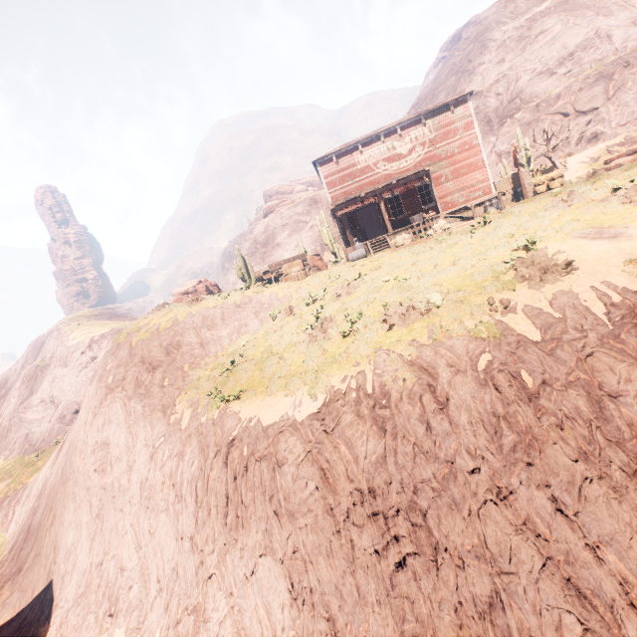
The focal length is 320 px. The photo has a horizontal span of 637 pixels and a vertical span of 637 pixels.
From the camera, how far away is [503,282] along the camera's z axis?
27.3ft

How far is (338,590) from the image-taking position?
261 inches

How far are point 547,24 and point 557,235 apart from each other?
157ft

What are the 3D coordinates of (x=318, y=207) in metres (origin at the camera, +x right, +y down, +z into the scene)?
(-0.08, -18.25, 52.38)

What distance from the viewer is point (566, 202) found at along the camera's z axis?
1055cm

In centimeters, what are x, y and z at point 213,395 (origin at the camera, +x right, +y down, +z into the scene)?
(-356, 261, 1079)

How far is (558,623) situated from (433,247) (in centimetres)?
1141

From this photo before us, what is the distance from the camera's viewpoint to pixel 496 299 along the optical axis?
8031 mm

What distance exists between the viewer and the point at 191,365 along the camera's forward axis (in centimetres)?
1418

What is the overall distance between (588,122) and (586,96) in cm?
256

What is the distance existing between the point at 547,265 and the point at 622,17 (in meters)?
47.5

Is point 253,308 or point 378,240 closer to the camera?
point 253,308

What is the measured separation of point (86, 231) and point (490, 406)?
85.6m

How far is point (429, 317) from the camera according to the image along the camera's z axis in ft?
28.2

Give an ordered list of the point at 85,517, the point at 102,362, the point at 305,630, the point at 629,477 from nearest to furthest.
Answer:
the point at 629,477 → the point at 305,630 → the point at 85,517 → the point at 102,362

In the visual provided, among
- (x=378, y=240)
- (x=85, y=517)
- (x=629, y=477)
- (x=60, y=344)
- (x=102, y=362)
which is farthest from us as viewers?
(x=60, y=344)

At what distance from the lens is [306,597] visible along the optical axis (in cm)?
687

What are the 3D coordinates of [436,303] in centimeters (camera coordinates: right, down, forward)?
(325, -43, 879)

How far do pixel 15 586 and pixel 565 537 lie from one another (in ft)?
61.8

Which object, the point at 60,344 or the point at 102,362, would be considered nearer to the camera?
the point at 102,362

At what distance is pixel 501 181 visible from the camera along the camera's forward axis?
20.2 m

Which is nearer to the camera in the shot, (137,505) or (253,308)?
(137,505)

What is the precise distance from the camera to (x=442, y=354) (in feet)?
24.3
